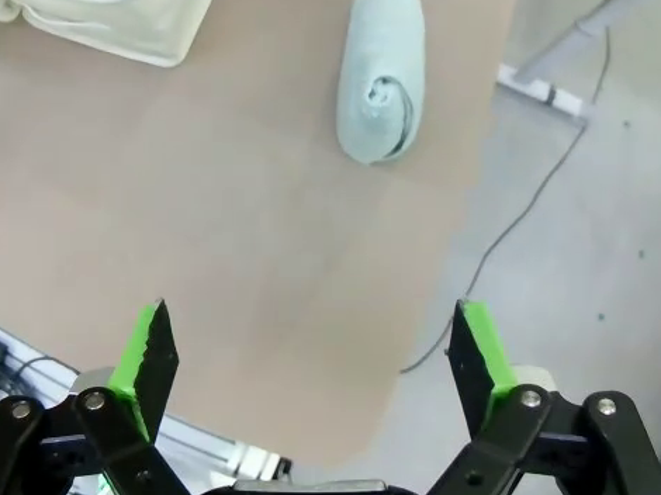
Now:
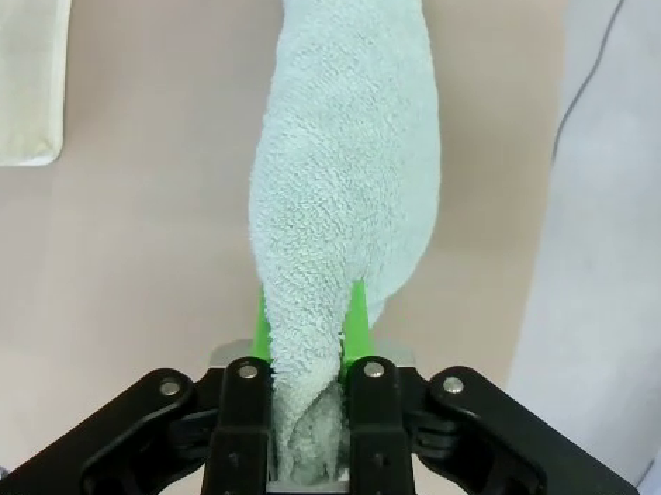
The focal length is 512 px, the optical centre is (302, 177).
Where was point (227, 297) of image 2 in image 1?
[260, 181]
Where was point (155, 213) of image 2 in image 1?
[232, 115]
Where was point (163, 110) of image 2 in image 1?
[260, 57]
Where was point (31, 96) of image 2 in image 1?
[188, 15]
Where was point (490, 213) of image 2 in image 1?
[437, 165]
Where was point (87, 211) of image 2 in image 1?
[183, 104]
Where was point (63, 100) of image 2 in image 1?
[196, 32]
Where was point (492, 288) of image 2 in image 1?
[431, 215]
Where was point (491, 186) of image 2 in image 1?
[440, 149]
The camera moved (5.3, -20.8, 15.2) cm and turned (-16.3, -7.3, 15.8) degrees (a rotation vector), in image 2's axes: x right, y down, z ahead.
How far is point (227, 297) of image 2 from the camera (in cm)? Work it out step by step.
Same point in image 1: (260, 181)
Lens distortion: small
With the camera's turn undone = (260, 181) rotated by (16.3, 7.3, -15.8) degrees = (307, 36)
Disparity in y = 36 - 297 = -261 px
Pixels from centre = 36 - 177 = -141 px
Depth = (focal length * move down - pixels from centre * move ahead) / disparity = (512 * (-20.8) - (-141) * 15.2) / (-261) = (-10649.6 - (-2143.2)) / (-261) = -8506.4 / (-261) = 32.6 cm
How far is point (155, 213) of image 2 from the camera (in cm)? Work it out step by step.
Same point in image 1: (232, 115)
Lens distortion: small
With the camera's turn undone = (232, 115) rotated by (16.3, 7.3, -15.8) degrees = (259, -25)
Disparity in y = -25 - 213 = -238 px
Pixels from centre = -25 - 177 = -202 px
Depth = (focal length * move down - pixels from centre * move ahead) / disparity = (512 * (-20.8) - (-202) * 15.2) / (-238) = (-10649.6 - (-3070.4)) / (-238) = -7579.2 / (-238) = 31.8 cm
